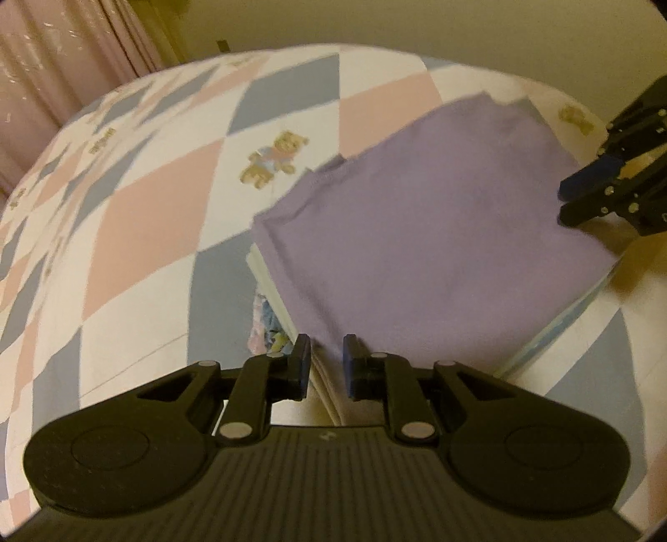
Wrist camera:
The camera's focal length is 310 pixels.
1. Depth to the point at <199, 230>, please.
Approx. 26.3 centimeters.
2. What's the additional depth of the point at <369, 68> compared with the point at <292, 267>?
Approx. 17.4 centimeters.
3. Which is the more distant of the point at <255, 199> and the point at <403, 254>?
The point at <255, 199>.
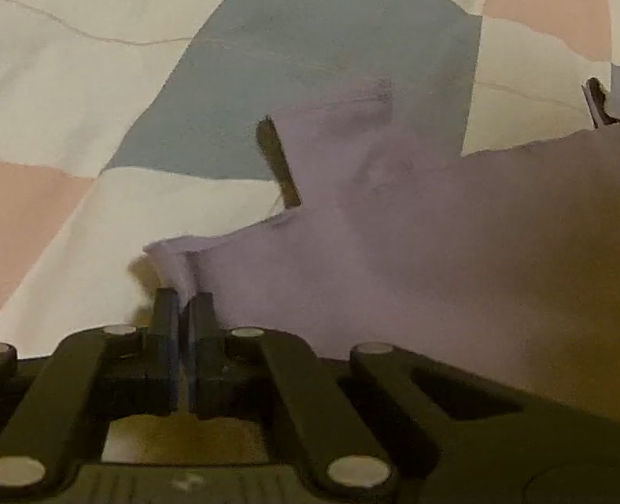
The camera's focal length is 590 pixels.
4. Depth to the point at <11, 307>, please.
Approx. 15.5 centimeters.
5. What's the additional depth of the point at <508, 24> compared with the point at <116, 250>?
Approx. 13.9 centimeters.
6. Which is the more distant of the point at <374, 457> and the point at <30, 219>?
The point at <30, 219>.
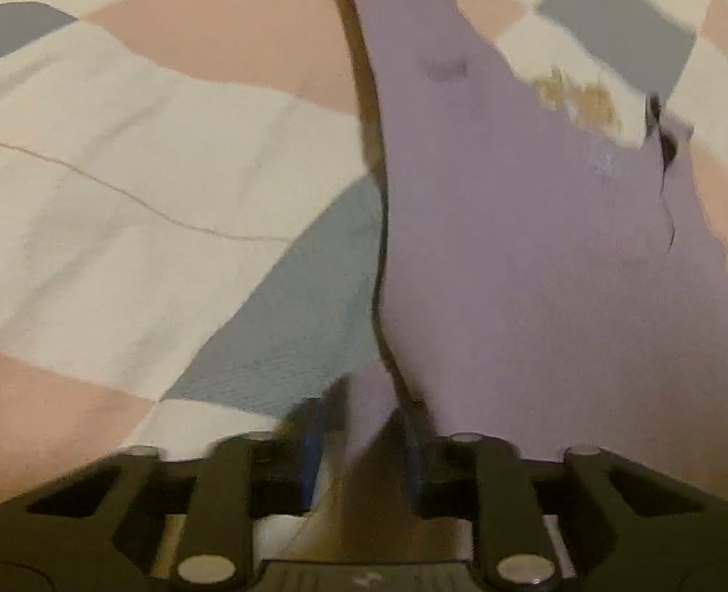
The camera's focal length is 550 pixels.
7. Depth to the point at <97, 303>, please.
Approx. 14.4 centimeters.
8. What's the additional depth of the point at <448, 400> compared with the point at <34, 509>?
Approx. 10.2 centimeters.
